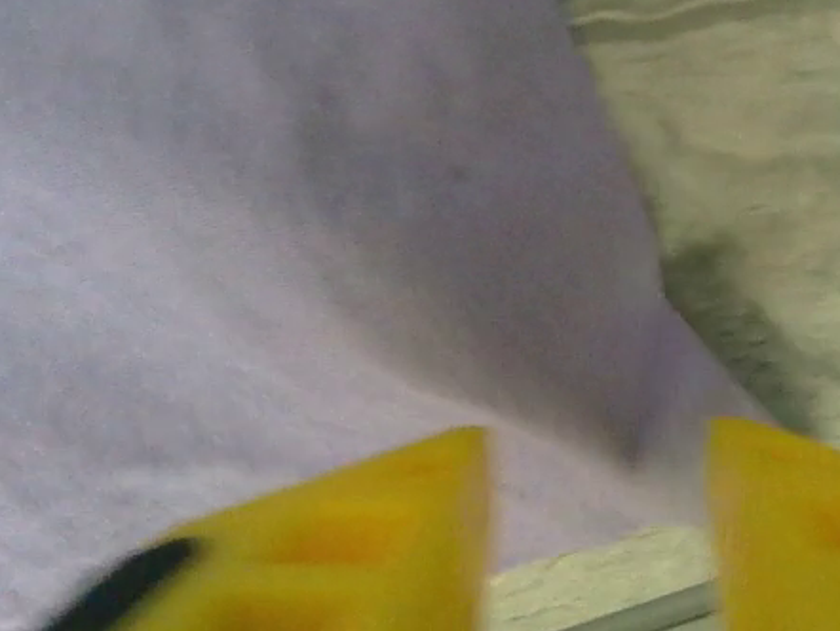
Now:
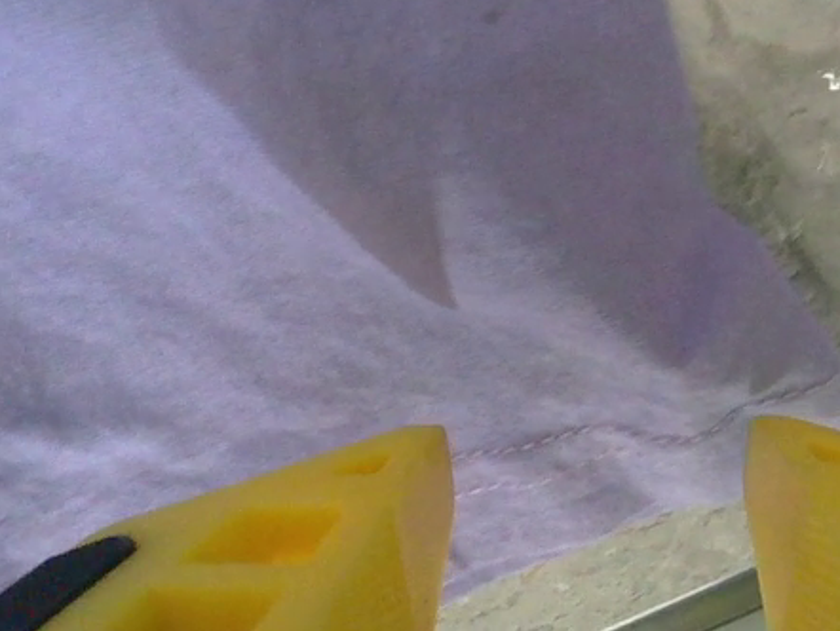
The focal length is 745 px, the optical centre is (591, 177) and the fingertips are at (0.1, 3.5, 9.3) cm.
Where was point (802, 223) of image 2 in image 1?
[765, 298]
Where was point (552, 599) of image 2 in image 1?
[569, 585]
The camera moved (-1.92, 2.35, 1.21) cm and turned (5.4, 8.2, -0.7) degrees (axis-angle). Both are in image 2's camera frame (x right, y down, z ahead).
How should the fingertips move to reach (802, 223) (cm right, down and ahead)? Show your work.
In image 1: (765, 298)
Lens distortion: small
Without the rotation = (765, 298) rotated by (-5.4, -8.2, 0.7) degrees = (656, 369)
Shift in x = 656 - 802 = -146 px
Pixels from centre = 656 - 591 = 65 px
Depth = (focal length · move right - pixels from centre · move ahead) / shift = (745 · (-1.92) - 65 · 1.21) / (-146) = (-1430.4 - 78.65) / (-146) = -1509.05 / (-146) = 10.3 cm
Right of the camera = (x - centre x) · depth / focal length = (802 - 591) · 10.3 / 745 = 2.9 cm
Down from the camera = (y - centre y) · depth / focal length = (223 - 177) · 10.3 / 745 = 0.6 cm
Offset = (right, down, depth) - fingertips = (2.9, 0.6, 10.3) - (0.1, 3.5, 9.3) = (2.8, -2.9, 1.0) cm
If I closed now, would that point be between the fingertips? no
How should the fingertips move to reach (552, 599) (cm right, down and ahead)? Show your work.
In image 1: (569, 585)
Lens distortion: small
Without the rotation = (569, 585) rotated by (-5.4, -8.2, 0.7) degrees = (451, 688)
Shift in x = 451 - 552 = -101 px
Pixels from centre = 451 - 591 = -140 px
Depth = (focal length · move right - pixels from centre · move ahead) / shift = (745 · (-1.92) - (-140) · 1.21) / (-101) = (-1430.4 - (-169.4)) / (-101) = -1261 / (-101) = 12.5 cm
Right of the camera = (x - centre x) · depth / focal length = (552 - 591) · 12.5 / 745 = -0.7 cm
Down from the camera = (y - centre y) · depth / focal length = (599 - 177) · 12.5 / 745 = 7.1 cm
Offset = (right, down, depth) - fingertips = (-0.7, 7.1, 12.5) - (0.1, 3.5, 9.3) = (-0.8, 3.6, 3.2) cm
If I closed now, would that point be between the fingertips? no
